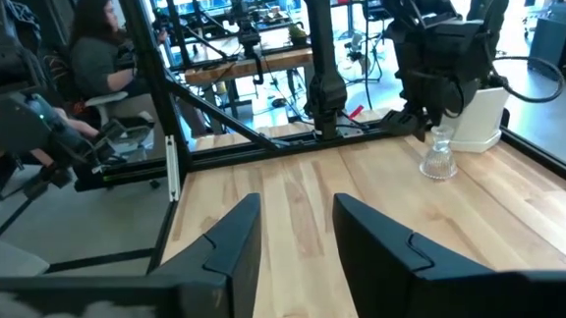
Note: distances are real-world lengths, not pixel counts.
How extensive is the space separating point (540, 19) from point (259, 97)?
8.900 feet

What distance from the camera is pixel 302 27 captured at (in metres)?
1.94

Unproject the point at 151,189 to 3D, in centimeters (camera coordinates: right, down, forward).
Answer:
(-98.2, 23.0, 236.5)

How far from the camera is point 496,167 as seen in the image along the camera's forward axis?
63.6 centimetres

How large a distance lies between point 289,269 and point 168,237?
0.25m

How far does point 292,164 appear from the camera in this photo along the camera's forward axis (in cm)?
75.2

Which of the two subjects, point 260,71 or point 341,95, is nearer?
point 341,95

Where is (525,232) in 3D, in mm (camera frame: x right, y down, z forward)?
(367, 111, 493)

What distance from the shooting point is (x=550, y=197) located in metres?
0.55

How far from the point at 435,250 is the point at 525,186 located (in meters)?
0.65

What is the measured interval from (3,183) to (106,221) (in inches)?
53.62

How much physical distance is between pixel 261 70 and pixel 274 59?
10.6 centimetres

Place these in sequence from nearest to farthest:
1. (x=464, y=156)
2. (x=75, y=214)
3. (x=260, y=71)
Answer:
1. (x=464, y=156)
2. (x=260, y=71)
3. (x=75, y=214)

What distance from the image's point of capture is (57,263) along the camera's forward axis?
1812mm

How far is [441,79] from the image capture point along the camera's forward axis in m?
0.48

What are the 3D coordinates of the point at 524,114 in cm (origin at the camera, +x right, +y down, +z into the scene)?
(187.3, -34.8, 251.9)

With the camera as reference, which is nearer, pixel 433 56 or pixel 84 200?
pixel 433 56

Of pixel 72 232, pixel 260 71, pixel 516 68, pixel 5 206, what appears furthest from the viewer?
pixel 516 68

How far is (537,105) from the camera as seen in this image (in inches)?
102.55

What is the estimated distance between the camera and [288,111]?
2.75 meters

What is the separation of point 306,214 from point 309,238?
61 mm

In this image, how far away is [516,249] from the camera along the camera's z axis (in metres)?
0.47

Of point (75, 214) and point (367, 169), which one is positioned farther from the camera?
point (75, 214)
